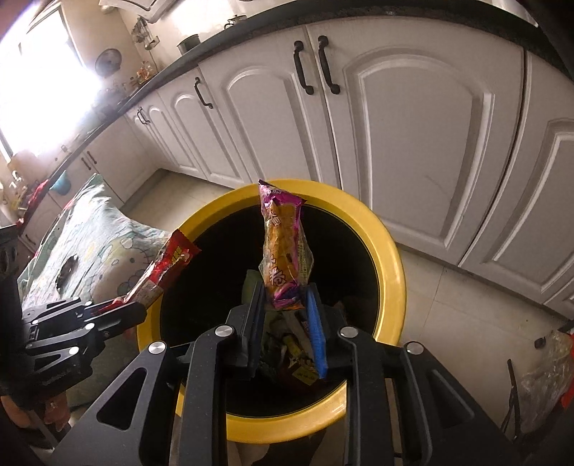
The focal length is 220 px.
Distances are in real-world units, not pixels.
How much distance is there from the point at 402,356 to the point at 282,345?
0.294 metres

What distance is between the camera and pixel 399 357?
0.067 m

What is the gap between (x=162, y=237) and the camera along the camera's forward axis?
0.278 m

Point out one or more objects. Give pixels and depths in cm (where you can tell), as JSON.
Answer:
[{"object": "clear plastic bag", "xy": [545, 369]}, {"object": "red wrapper", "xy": [168, 265], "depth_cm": 16.0}, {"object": "cartoon-patterned cloth", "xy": [96, 233], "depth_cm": 25.3}]

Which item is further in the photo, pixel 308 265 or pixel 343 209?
pixel 343 209

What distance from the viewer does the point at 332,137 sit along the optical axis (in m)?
0.471

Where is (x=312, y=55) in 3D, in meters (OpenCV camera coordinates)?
(0.052, -0.349, 0.320)

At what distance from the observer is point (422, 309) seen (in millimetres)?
522

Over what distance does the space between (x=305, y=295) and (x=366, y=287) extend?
0.111 m

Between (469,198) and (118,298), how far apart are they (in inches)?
22.65

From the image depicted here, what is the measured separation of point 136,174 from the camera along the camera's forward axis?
4.685 feet

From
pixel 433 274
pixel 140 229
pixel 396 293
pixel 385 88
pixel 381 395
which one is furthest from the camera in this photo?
pixel 433 274

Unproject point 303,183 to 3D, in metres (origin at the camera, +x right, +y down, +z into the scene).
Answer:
(0.021, -0.058, 0.245)

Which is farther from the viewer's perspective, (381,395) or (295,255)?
(295,255)

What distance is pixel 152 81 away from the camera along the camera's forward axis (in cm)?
61.2

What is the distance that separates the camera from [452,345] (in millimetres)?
425

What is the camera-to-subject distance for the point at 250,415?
13.2 centimetres

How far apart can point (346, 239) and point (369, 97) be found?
298 millimetres
